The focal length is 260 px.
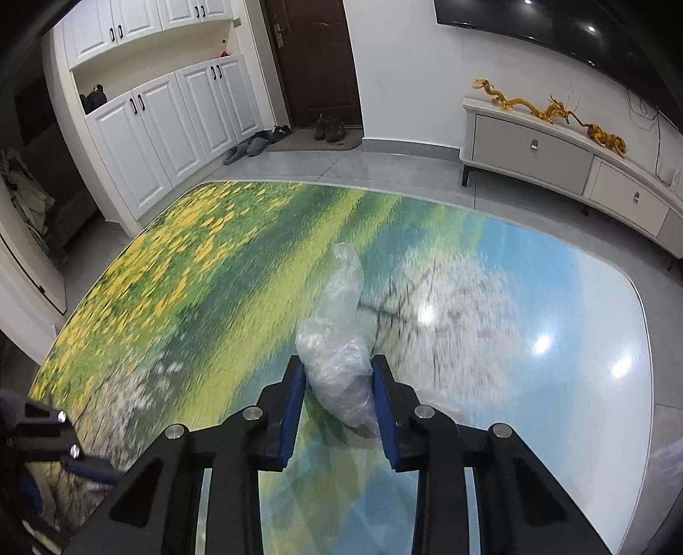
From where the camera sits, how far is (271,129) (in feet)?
6.434

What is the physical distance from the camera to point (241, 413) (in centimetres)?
7.6

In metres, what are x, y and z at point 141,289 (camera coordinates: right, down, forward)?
(-0.198, -0.008, 0.211)

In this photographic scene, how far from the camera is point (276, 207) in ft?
0.809

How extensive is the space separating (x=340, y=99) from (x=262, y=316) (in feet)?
7.371

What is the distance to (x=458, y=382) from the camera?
117 mm

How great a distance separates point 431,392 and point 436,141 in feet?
4.985

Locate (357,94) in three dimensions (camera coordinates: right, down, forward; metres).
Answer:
(0.153, -1.601, 1.613)

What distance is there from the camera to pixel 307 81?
1.658m

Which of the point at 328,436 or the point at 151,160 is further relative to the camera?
the point at 151,160

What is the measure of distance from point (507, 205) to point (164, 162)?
2012 millimetres

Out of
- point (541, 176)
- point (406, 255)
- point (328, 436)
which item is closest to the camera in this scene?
point (328, 436)

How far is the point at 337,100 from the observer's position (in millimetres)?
1720

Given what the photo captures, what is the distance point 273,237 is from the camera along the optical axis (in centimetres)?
21.5

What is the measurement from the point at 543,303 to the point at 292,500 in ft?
0.601

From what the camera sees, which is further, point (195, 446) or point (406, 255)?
point (406, 255)

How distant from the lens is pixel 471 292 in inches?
5.84
